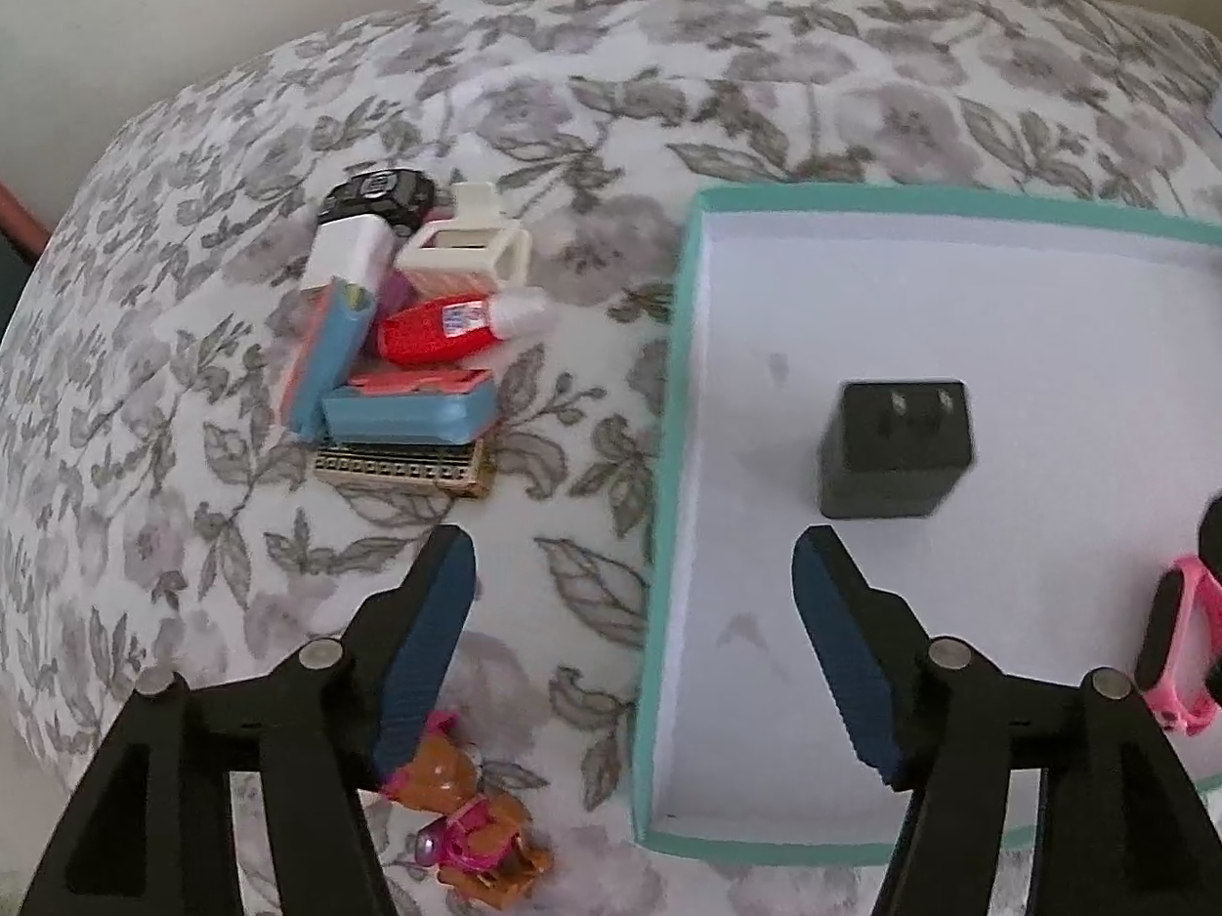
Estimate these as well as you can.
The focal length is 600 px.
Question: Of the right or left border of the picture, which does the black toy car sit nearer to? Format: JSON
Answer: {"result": "left"}

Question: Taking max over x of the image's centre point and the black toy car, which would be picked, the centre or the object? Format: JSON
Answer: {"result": "the centre"}

